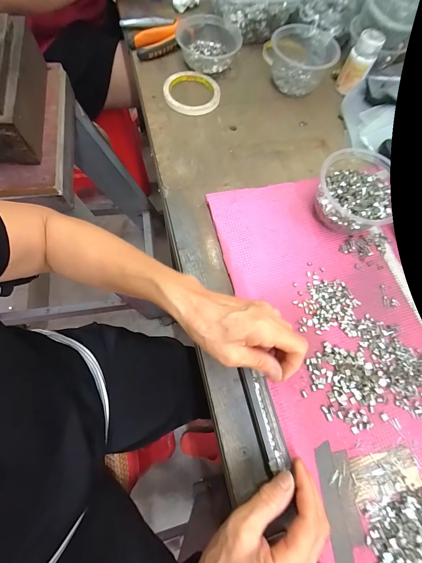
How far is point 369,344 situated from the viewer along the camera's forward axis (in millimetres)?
323

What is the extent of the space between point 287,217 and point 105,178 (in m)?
0.607

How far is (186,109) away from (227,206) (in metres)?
0.209

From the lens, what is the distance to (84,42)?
24.01 inches

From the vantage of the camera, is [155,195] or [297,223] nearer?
[297,223]

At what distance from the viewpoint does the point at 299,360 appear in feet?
0.820

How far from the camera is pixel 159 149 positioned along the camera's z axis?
422 millimetres

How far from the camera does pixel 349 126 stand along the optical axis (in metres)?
0.459

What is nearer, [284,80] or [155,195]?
[284,80]

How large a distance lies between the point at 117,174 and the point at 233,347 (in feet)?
2.301

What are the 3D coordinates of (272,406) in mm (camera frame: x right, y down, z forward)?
(66, 133, 279)

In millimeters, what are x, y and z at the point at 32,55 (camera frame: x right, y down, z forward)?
(-322, -407, 471)

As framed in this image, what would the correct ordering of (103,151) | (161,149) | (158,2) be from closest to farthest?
(161,149)
(158,2)
(103,151)

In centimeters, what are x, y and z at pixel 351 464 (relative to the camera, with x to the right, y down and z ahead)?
(15.0, 19.4, 27.9)

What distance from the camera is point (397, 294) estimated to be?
0.351 metres

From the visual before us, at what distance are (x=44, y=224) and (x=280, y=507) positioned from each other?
355 mm

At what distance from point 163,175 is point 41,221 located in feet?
0.614

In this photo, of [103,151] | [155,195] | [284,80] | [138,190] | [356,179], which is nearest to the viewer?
[356,179]

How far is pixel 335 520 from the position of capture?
0.849ft

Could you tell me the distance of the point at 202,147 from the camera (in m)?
0.422

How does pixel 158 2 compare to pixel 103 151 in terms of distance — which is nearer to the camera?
pixel 158 2

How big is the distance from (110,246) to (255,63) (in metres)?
0.485

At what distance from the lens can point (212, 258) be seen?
0.362 meters
